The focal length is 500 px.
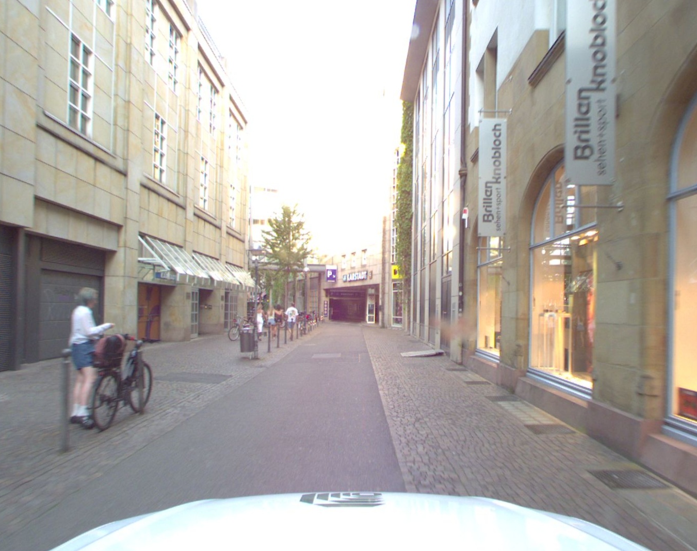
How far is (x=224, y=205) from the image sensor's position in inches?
1031

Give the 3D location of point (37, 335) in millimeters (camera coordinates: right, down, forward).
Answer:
(-7628, 1464, 11993)

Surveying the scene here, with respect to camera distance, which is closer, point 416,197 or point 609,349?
point 609,349

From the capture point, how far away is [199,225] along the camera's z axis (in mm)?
22469

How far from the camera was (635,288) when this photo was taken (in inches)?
197

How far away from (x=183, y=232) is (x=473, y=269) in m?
12.8

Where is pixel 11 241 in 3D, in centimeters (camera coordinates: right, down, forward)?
(-729, -70, 1064)

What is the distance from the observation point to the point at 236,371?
11955mm

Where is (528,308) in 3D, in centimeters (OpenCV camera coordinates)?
(310, 58, 872)

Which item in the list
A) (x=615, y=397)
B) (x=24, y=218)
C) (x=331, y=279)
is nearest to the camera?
(x=615, y=397)

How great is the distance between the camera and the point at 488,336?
40.3 feet

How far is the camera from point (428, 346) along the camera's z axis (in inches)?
710

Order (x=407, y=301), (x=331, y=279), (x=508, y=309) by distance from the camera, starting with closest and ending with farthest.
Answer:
(x=508, y=309), (x=407, y=301), (x=331, y=279)

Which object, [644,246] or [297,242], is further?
[297,242]

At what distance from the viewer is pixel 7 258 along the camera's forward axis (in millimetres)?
10640

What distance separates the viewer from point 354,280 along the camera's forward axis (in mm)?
42250

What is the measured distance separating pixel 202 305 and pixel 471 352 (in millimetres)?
16987

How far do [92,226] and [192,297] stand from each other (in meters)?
7.79

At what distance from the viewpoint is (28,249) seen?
11811mm

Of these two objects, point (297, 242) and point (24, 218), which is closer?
point (24, 218)

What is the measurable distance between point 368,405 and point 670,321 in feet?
13.5

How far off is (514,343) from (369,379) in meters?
2.98

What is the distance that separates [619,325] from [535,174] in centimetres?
358
